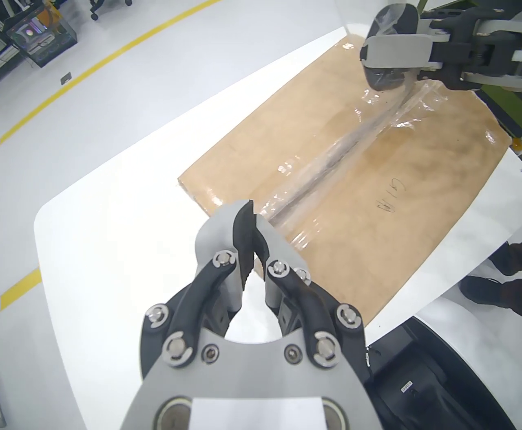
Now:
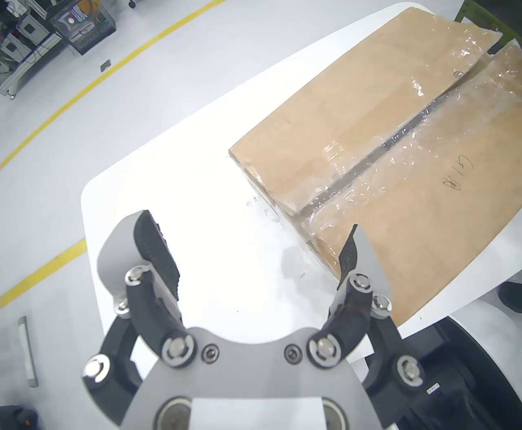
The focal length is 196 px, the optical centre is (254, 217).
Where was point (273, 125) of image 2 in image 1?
[221, 153]
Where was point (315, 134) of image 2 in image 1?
[260, 162]
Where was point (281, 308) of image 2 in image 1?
[247, 329]
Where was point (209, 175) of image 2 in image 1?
[169, 196]
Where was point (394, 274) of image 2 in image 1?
[337, 296]
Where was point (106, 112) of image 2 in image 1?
[66, 127]
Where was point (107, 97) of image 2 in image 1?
[67, 110]
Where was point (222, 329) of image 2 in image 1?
hidden
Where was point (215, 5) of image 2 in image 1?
[179, 20]
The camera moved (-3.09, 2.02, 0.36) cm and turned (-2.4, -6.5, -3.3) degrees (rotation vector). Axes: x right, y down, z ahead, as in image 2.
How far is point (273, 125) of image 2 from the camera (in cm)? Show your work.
In image 1: (221, 153)
Lens distortion: small
Without the rotation = (221, 153) rotated by (2.4, 6.5, 3.3) degrees = (247, 143)
Shift in x = 247 − 273 = -26 px
Pixels from centre = 247 − 254 = -7 px
Depth = (focal length × move right − pixels from centre × move ahead) / shift = (196 × (-3.09) − (-7) × 0.36) / (-26) = (-605.64 − (-2.52)) / (-26) = -603.12 / (-26) = 23.2 cm
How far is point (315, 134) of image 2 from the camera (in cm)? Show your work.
In image 1: (260, 162)
Lens distortion: small
Without the rotation = (260, 162) rotated by (2.4, 6.5, 3.3) degrees = (286, 153)
Shift in x = 286 − 315 = -29 px
Pixels from centre = 286 − 254 = 32 px
Depth = (focal length × move right − pixels from centre × move ahead) / shift = (196 × (-3.09) − 32 × 0.36) / (-29) = (-605.64 − 11.52) / (-29) = -617.16 / (-29) = 21.3 cm
